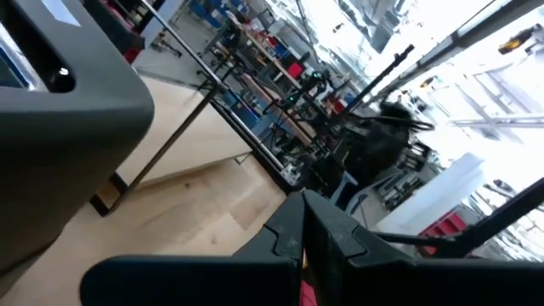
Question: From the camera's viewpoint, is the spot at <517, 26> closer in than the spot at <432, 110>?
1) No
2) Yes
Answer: 2

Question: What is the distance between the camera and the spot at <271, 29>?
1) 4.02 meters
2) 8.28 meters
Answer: 1

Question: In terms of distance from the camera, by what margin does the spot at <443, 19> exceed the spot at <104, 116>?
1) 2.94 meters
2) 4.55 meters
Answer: 1

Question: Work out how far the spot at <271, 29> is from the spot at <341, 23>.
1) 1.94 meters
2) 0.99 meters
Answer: 2

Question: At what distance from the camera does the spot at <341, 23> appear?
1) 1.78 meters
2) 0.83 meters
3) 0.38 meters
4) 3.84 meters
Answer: 4

